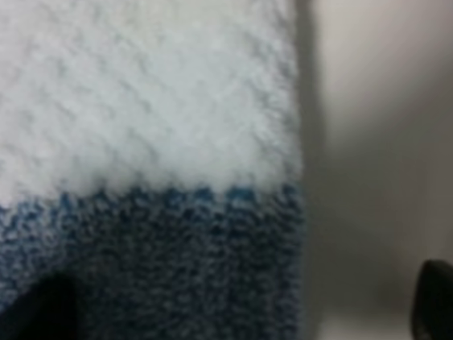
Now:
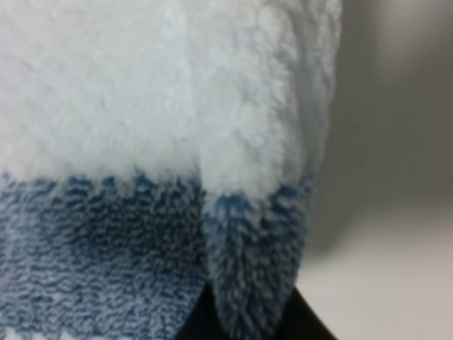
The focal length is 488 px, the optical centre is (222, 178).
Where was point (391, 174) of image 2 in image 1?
[423, 244]
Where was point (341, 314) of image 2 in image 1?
out of view
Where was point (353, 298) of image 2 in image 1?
out of view
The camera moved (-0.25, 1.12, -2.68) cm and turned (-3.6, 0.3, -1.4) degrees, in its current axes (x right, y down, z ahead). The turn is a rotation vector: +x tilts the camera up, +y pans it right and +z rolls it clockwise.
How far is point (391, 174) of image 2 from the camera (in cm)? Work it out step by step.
In image 1: (423, 244)
Lens distortion: small
With the camera's turn undone = (423, 244) rotated by (3.6, -0.3, 1.4) degrees = (417, 218)
Parallax in y = 218 - 174 = 44 px
Pixels from centre = 218 - 178 = 40 px
Depth = (focal length * move down - pixels from centre * move ahead) / parallax = (488 * 1.12 - 40 * (-2.68)) / 44 = (546.56 - (-107.2)) / 44 = 653.76 / 44 = 14.9 cm
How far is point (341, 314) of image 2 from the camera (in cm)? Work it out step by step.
In image 1: out of view, so can't triangulate
Depth by eye ≈ 16.7 cm
